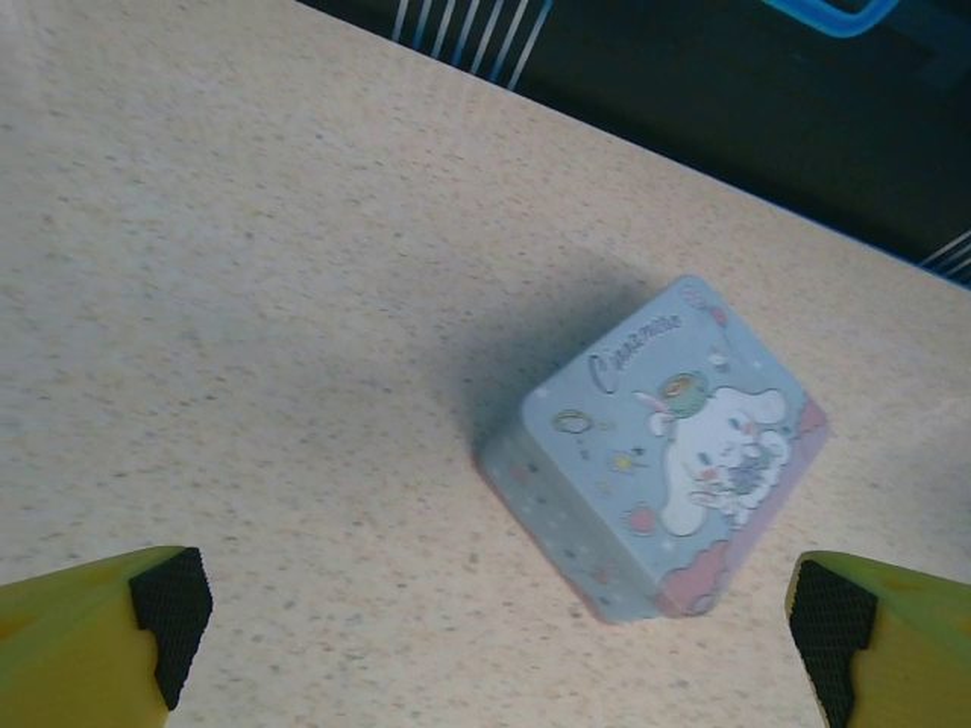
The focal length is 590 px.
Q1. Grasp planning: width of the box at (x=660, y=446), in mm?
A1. Something like 128 millimeters.

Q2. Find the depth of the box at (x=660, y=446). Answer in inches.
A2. Looks like 11.8 inches.

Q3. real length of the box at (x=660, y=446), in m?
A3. About 0.185 meters, I think.

